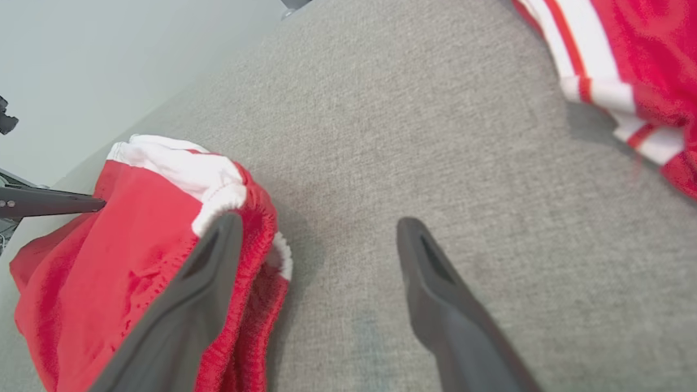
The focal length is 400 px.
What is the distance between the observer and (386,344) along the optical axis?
141 millimetres

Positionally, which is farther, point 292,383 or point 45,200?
point 45,200

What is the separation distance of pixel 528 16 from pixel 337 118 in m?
0.099

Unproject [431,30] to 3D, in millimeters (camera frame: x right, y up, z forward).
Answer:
(43, 87, 214)

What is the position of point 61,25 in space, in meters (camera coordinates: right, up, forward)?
(-0.525, 0.313, 0.697)

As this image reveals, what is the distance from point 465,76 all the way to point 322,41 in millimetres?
132

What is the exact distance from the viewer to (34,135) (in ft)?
3.145

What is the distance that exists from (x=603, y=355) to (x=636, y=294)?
1.9 centimetres

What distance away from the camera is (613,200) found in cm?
12.5

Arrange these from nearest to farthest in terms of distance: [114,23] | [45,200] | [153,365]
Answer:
[153,365] → [45,200] → [114,23]

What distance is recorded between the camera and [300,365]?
15.5 cm

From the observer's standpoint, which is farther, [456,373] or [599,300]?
[599,300]

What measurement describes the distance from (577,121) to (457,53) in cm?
7.1

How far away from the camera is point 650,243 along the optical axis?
0.115 m

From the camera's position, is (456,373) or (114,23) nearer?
(456,373)

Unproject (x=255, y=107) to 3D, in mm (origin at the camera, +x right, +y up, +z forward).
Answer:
(-66, 62, 280)

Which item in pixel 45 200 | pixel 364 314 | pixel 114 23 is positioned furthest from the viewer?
pixel 114 23

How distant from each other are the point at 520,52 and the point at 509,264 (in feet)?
0.306

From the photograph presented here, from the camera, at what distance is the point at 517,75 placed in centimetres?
16.7

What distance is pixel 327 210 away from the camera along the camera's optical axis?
18.6cm

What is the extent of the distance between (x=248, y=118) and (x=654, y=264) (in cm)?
23.9

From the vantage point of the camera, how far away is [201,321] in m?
0.078

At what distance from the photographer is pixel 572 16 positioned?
0.145 metres
